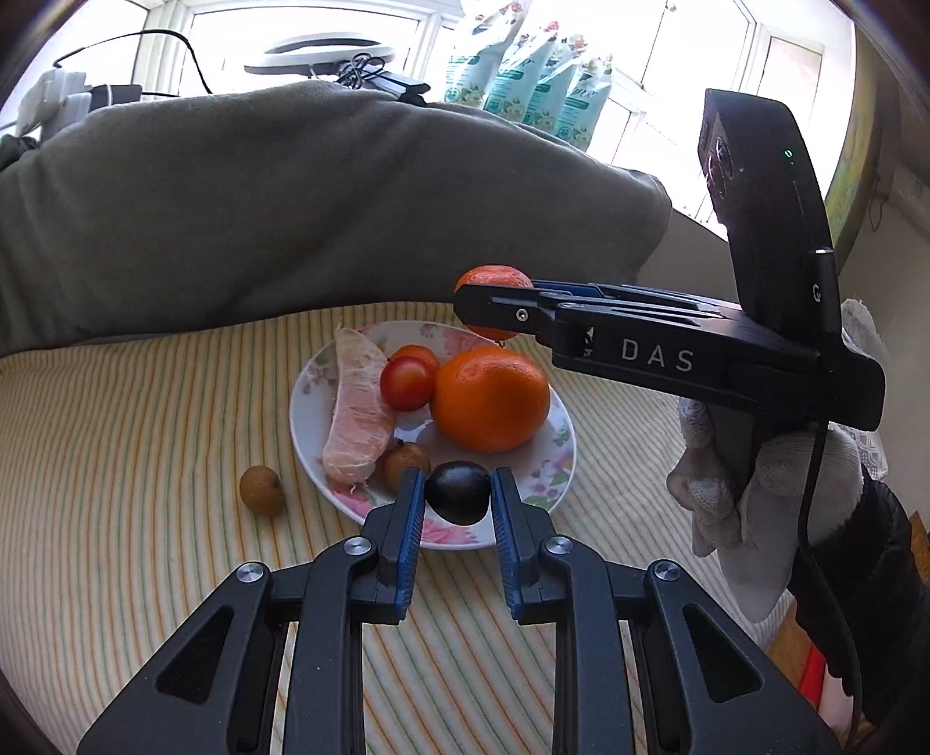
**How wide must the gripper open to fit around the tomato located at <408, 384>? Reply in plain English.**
Best guess: 1.2 inches.

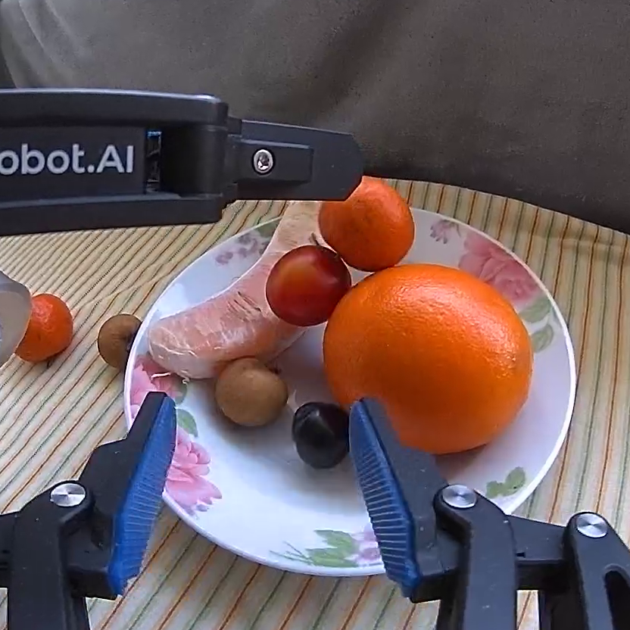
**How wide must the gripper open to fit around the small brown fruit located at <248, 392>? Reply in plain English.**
Best guess: 1.1 inches.

